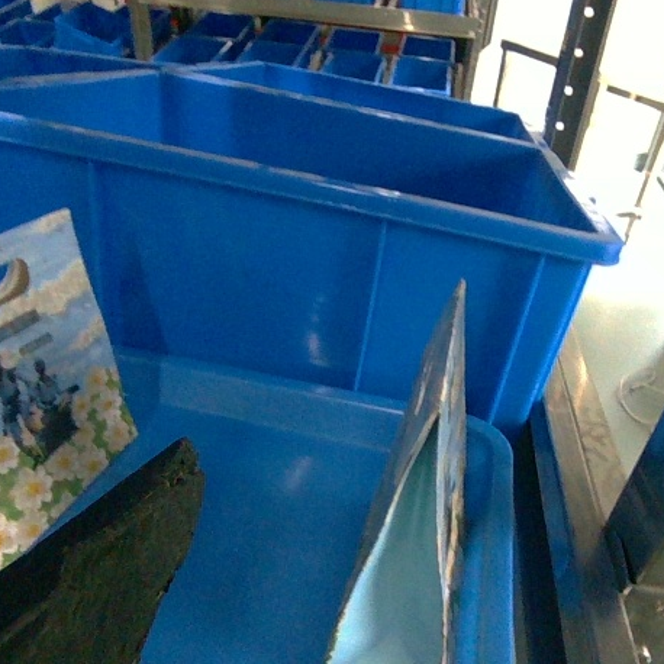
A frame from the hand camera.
Q: If the gripper is at the image centre, which way, right or left, must it move in the image to reach the gift bag @ (22, 416)?
A. right
B. left
A: B.
Q: Would pulling the gift bag @ (22, 416) to the right bring it closer to the centre of the photo?
A. no
B. yes
A: B.
